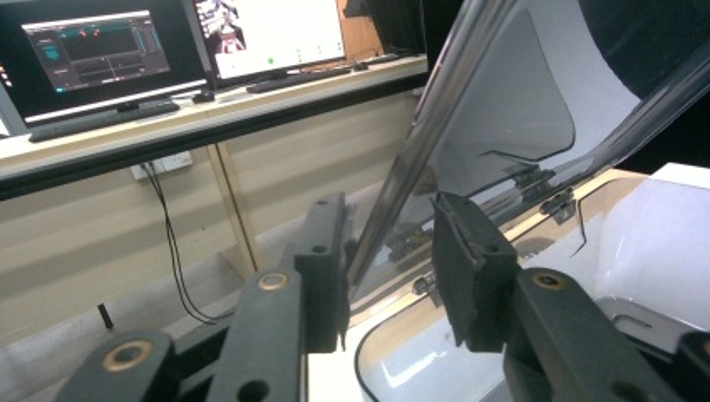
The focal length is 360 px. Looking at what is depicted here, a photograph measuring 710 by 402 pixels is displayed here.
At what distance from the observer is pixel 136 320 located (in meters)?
1.415

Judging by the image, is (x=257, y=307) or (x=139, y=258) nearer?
(x=257, y=307)

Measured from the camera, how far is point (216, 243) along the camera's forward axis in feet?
4.274

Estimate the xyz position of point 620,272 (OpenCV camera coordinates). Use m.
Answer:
(0.193, 0.052, 0.263)

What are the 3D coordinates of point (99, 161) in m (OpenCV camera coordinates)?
(-0.528, -0.082, 0.745)

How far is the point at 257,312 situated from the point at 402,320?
4.14 inches

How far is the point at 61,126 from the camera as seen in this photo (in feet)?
3.965

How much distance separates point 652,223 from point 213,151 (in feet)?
3.924

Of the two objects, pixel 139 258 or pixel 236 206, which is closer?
pixel 139 258

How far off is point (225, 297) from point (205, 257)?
0.798ft

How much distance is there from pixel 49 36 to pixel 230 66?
56.9 centimetres

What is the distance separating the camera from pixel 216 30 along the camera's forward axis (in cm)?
140.4

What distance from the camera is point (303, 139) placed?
1400mm

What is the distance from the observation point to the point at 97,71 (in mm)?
1261

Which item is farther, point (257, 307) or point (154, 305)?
point (154, 305)

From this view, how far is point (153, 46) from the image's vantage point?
131.9 centimetres

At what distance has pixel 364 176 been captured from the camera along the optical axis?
1618mm
